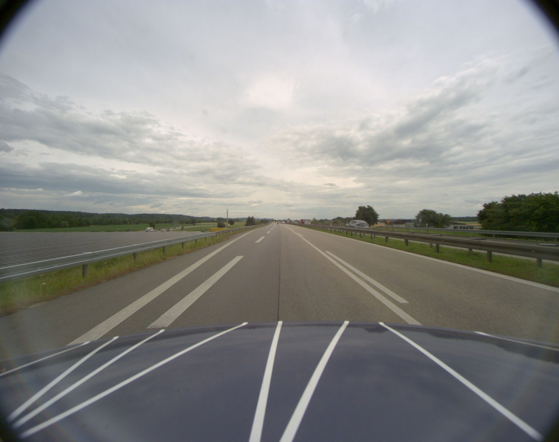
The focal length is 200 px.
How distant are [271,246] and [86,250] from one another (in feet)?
222

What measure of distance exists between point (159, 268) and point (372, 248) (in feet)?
33.2

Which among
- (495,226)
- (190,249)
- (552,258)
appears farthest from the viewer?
(495,226)

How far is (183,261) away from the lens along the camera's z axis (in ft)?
27.9

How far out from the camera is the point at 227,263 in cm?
798

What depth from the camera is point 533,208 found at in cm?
2214

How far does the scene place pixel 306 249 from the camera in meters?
11.2

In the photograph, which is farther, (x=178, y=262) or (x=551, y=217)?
(x=551, y=217)

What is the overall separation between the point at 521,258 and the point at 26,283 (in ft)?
38.3

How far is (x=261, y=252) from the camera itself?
10.8 metres

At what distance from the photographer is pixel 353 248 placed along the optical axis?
10689mm

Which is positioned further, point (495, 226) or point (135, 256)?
point (495, 226)

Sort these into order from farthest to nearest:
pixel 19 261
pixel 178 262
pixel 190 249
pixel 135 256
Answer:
pixel 19 261, pixel 190 249, pixel 178 262, pixel 135 256

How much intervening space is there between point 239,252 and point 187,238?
10.8 feet

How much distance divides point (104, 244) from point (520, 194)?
96.2m

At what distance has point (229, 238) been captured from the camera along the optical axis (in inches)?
802

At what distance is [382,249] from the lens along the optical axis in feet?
34.1

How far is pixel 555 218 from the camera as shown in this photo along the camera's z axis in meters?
20.9

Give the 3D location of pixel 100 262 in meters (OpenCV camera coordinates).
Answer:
(-5.39, 1.18, 5.88)

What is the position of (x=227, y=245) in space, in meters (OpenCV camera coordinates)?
(-3.82, 1.60, 14.16)

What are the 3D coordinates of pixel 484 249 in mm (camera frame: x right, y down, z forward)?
(6194, 802, 5958)

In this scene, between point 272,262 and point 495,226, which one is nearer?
point 272,262

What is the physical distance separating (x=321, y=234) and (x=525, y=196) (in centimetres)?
2747
